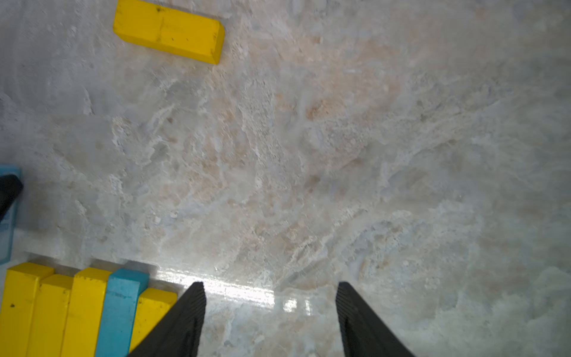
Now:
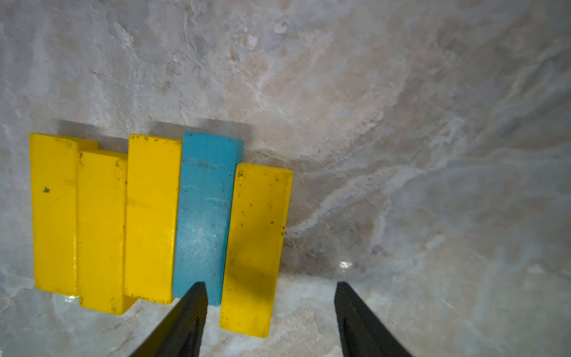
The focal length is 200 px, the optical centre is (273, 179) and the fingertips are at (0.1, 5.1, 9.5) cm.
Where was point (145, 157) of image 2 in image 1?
[83, 289]
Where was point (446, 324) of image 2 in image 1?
out of view
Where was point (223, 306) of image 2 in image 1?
out of view
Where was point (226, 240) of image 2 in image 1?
[129, 341]
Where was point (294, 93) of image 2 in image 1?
[180, 249]
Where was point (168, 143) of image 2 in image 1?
[98, 281]
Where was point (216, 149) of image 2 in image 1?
[127, 286]
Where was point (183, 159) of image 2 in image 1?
[107, 291]
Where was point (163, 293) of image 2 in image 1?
out of view
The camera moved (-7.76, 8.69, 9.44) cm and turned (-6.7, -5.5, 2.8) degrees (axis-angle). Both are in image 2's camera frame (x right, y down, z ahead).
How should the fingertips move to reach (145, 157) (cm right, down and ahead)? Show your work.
Match in image 1: (83, 289)
Lens distortion: small, but non-square pixels can throw off triangulation
Depth by eye ≈ 10.6 cm
Right of the camera = (x − centre x) × depth / focal length = (145 − 273) × 10.6 / 200 = -6.8 cm
Down from the camera = (y − centre y) × depth / focal length = (157 − 179) × 10.6 / 200 = -1.2 cm
Offset = (right, down, depth) − fingertips = (-6.8, -1.2, 10.6) − (0.1, 5.1, 9.5) = (-6.9, -6.3, 1.1) cm
Between the fingers? no
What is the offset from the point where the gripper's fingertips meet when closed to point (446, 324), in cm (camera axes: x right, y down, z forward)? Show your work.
Match in image 1: out of view, so can't triangulate
Depth by eye ≈ 11.7 cm
Right of the camera ≈ 10.2 cm
Down from the camera ≈ 8.0 cm
Offset = (right, down, depth) − fingertips = (10.2, 8.0, 11.7) − (0.1, 5.1, 9.5) = (10.1, 2.9, 2.2) cm
Between the fingers? no
